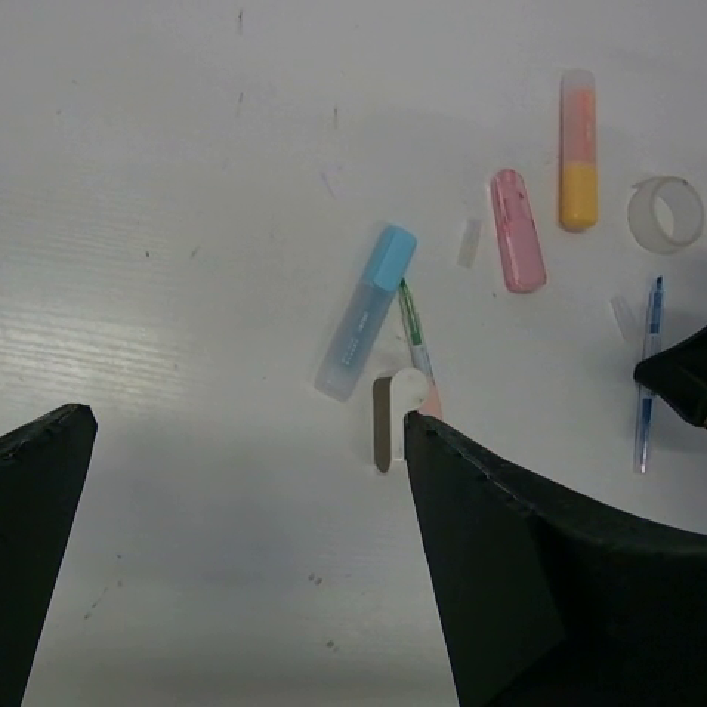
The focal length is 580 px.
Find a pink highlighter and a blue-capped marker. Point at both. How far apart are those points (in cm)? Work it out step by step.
Pink highlighter: at (521, 252), depth ≈ 39.0 cm
Blue-capped marker: at (373, 299), depth ≈ 36.2 cm
Offset across the image ≈ 11.1 cm
Depth offset = 39.0 - 36.2 = 2.8 cm
Total distance = √(offset across the image² + depth offset²) = √(11.1² + 2.8²) = 11.4 cm
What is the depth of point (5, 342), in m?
0.325
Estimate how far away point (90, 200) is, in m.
0.342
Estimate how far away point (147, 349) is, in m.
0.342
